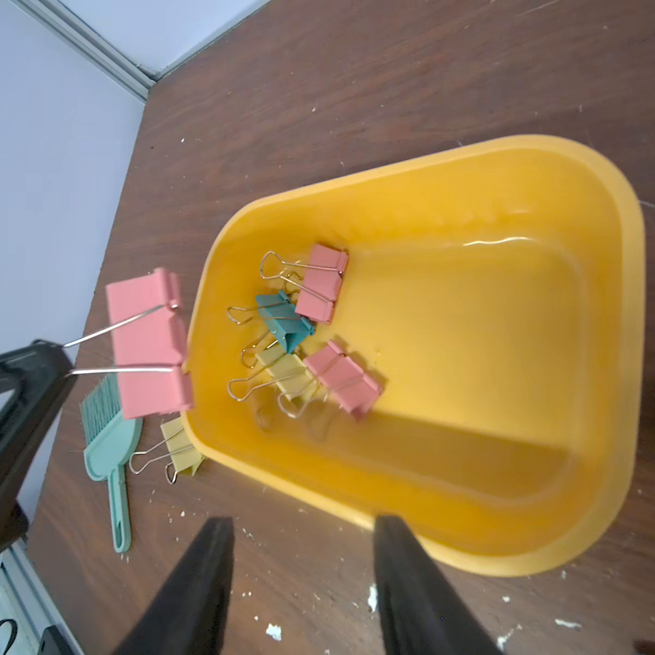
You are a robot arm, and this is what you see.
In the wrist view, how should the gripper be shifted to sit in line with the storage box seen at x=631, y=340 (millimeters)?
right by 113 / up by 31
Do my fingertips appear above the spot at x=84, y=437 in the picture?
no
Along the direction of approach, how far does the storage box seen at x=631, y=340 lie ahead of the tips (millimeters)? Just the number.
45
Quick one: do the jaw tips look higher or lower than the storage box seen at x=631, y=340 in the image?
lower
